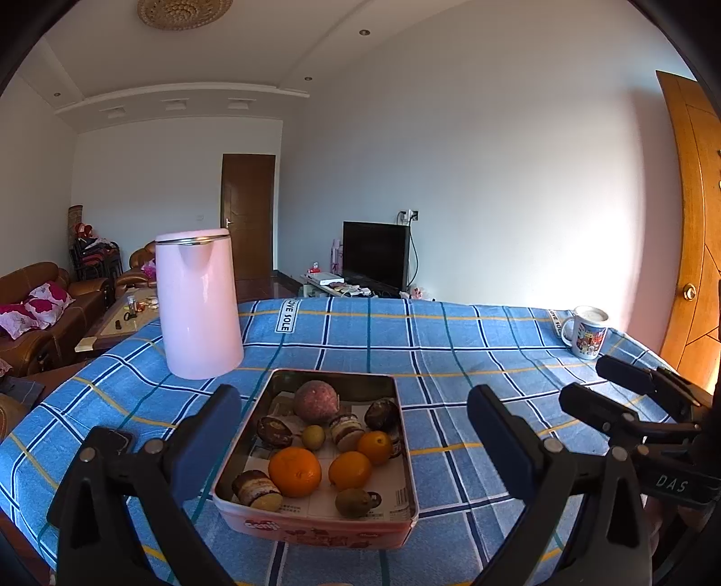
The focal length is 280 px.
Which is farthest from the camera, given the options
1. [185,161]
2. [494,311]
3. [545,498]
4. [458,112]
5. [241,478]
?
[185,161]

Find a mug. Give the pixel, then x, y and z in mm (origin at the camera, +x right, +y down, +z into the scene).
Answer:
(586,331), at (495, 50, 427)

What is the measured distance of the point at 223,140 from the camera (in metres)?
3.37

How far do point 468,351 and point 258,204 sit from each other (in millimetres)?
4395

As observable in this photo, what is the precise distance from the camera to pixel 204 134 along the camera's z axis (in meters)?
3.16

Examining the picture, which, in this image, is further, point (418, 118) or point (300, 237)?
point (300, 237)

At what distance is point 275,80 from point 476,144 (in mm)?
2841

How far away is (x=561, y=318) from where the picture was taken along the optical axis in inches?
21.36

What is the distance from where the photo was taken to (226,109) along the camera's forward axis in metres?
3.00

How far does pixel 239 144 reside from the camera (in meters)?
3.54

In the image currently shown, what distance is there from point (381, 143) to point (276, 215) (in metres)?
2.77

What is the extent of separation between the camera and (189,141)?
306.4 centimetres

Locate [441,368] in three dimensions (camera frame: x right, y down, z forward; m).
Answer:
(0.147, 0.098, 0.431)

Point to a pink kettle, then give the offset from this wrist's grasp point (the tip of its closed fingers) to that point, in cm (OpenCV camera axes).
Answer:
(198,307), offset (-21.5, -3.7, 21.2)

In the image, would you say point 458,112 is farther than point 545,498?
Yes

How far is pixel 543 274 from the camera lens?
113.2 cm

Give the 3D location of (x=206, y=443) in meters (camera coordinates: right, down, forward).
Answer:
(-0.050, 0.046, 0.076)

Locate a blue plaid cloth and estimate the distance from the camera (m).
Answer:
[451, 361], 0.452 m

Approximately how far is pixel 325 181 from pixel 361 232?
116.3 cm

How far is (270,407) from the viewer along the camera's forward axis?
0.31 m
